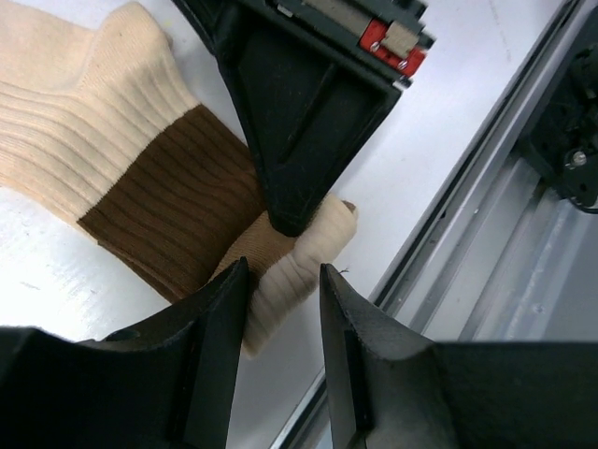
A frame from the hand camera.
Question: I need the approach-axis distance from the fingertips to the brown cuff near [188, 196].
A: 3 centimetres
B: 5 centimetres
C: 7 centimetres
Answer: A: 3 centimetres

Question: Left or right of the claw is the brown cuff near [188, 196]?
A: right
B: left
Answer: B: left

